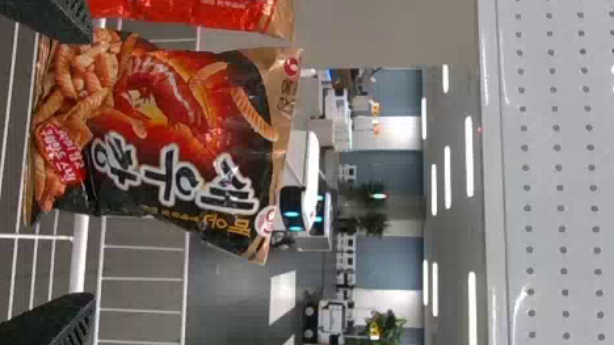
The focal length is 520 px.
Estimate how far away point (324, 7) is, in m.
1.751
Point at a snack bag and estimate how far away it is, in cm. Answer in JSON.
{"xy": [175, 137], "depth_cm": 37.2}
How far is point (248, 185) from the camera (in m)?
0.381
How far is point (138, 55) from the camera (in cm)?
40.1
